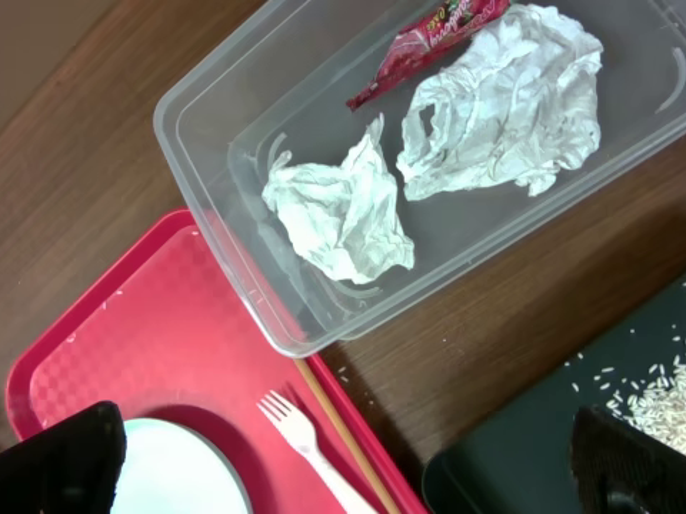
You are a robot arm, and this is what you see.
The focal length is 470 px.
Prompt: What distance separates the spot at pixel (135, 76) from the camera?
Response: Around 42.1 centimetres

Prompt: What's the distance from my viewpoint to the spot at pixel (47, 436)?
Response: Around 7.5 centimetres

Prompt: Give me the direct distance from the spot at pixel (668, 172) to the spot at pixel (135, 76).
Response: Around 43.1 centimetres

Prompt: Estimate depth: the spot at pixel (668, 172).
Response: Around 29.0 centimetres

